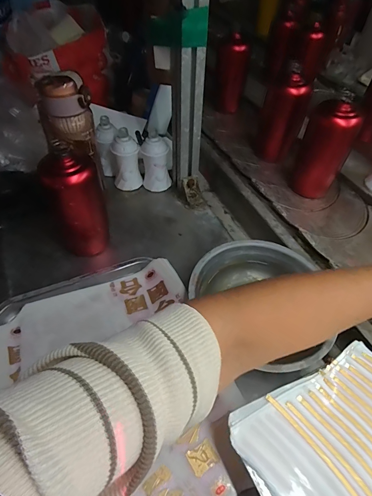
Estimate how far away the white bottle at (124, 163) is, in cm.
61.0
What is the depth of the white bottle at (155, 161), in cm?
60.7
